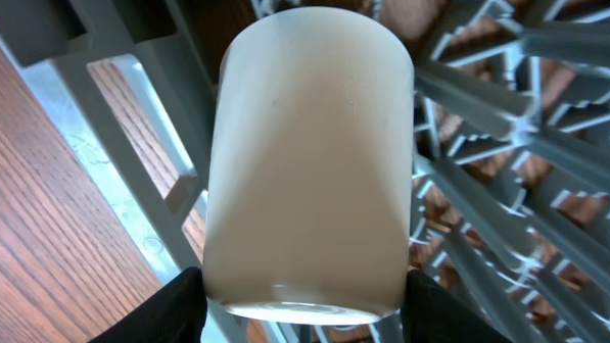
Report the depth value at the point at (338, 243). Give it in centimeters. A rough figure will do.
~8 centimeters
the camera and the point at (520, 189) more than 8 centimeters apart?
yes
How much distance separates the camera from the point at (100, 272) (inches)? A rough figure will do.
~9 inches
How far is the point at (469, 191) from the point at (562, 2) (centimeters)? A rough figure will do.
~9 centimeters
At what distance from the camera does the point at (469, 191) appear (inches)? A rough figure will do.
~6 inches
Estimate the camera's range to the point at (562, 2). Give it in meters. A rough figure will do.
~0.15 meters
